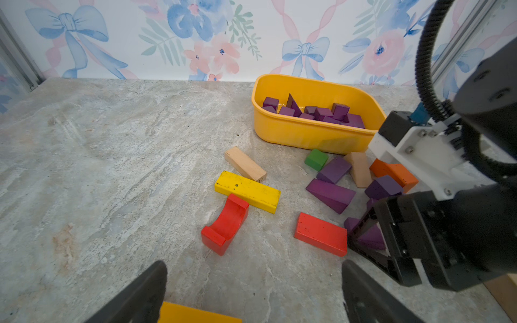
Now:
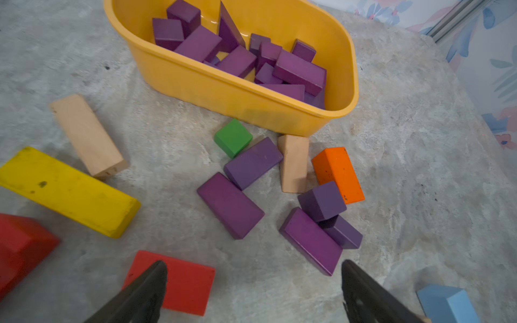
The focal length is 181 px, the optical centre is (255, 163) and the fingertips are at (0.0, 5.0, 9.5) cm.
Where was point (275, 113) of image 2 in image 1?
[341, 139]
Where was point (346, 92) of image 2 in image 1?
[381, 122]
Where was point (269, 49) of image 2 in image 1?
[322, 110]
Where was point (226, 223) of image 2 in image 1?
[332, 203]
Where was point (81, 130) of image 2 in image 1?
[243, 161]
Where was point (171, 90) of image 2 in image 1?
[276, 138]
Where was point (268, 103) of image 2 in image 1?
[336, 133]
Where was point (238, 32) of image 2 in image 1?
[298, 107]
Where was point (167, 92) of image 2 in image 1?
[272, 141]
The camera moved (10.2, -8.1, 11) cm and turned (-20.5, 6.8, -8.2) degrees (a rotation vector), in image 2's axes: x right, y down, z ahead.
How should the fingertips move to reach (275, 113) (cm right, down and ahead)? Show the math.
Same point in image 1: (341, 139)
Lens distortion: small
With the camera's turn undone = (341, 139) rotated by (20.5, -6.8, 8.2) degrees = (331, 83)
Shift in x = 331 - 275 = 56 px
Pixels from centre = 331 - 255 = 76 px
Depth = (focal length · move right - pixels from centre · move ahead) / shift = (181 · 10.2 - 76 · 11) / 56 = (1846.2 - 836) / 56 = 1010.2 / 56 = 18.0 cm
Right of the camera ≈ 2.0 cm
Down from the camera ≈ -4.7 cm
From the fingertips = (right, down, depth) - fingertips = (2.0, -4.7, 18.0) - (0.0, 5.0, 9.5) = (2.0, -9.7, 8.5) cm
Is that point where the fingertips would close? no
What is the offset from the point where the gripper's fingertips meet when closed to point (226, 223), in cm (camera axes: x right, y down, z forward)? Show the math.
Same point in image 1: (332, 203)
Lens distortion: small
With the camera's turn undone = (332, 203) rotated by (20.5, -6.8, 8.2) degrees = (305, 146)
Shift in x = 305 - 226 = 79 px
Pixels from centre = 305 - 255 = 50 px
Depth = (focal length · move right - pixels from centre · move ahead) / shift = (181 · 10.2 - 50 · 11) / 79 = (1846.2 - 550) / 79 = 1296.2 / 79 = 16.4 cm
Right of the camera ≈ -2.6 cm
Down from the camera ≈ 5.1 cm
From the fingertips = (right, down, depth) - fingertips = (-2.6, 5.1, 16.4) - (0.0, 5.0, 9.5) = (-2.6, 0.1, 6.9) cm
Is that point where the fingertips would close? no
